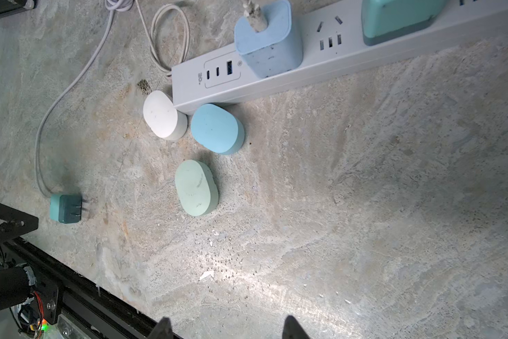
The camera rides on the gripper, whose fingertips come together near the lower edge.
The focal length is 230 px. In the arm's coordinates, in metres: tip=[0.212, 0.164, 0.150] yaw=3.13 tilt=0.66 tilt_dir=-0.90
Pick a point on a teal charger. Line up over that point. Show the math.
Teal charger: pixel (396, 14)
Where the gripper would land: (290, 256)
Gap right in the image ≈ 0.075 m
Gap up in the image ≈ 0.158 m
Image right, in the arm's axes = (cos(yaw), sin(yaw)) = (cos(3.13), sin(3.13)) = (-1.000, 0.012)
Image up, in the arm's axes = (-sin(yaw), cos(yaw)) = (-0.012, -1.000)
Move = gap right * image right + gap up * image up = 0.075 * (-1.000, 0.012) + 0.158 * (-0.012, -1.000) = (-0.077, -0.157) m
Target = tip + move = (0.212, 0.164) + (-0.077, -0.157) = (0.135, 0.007) m
Distance to move = sqrt((-0.077)^2 + (-0.157)^2) = 0.175 m
Lined up to begin with (within 0.02 m)? 0.175 >= 0.02, so no
